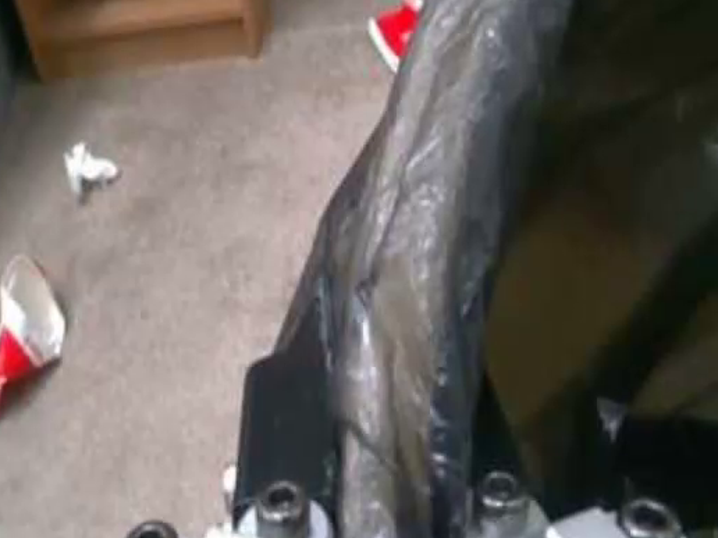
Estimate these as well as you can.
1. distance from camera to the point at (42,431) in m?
about 0.700 metres
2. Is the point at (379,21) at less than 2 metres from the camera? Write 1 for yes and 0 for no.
1
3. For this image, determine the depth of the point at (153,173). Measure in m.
about 0.969 metres
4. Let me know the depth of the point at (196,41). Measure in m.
about 1.153 metres
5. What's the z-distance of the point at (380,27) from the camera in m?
about 1.111 metres
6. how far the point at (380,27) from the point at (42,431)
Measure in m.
about 0.692 metres
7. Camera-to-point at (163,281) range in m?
about 0.825 metres
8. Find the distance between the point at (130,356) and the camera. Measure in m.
about 0.755 metres
